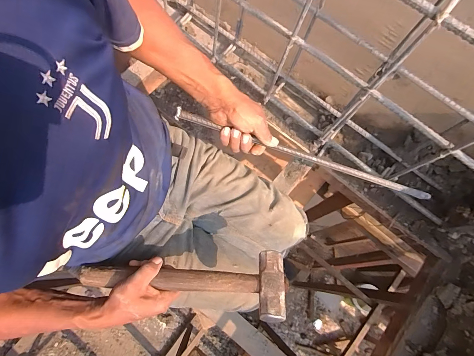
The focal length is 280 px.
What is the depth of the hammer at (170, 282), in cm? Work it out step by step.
Edges: (80, 284), (285, 284)
Real size parallel to the image plane ≈ 31.0 cm
Apparent size = 285 - 80 = 205 px
Depth = focal length · real size / apparent size = 280 · 31.0 / 205 = 42.3 cm
